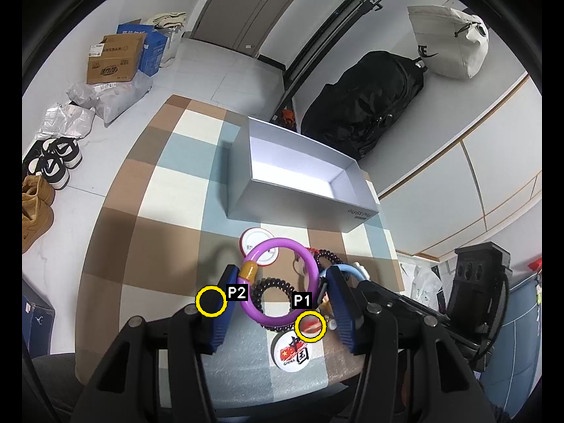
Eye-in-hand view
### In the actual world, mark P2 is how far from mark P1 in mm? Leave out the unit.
121

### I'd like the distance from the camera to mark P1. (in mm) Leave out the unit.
168

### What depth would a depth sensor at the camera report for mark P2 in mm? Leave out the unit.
82

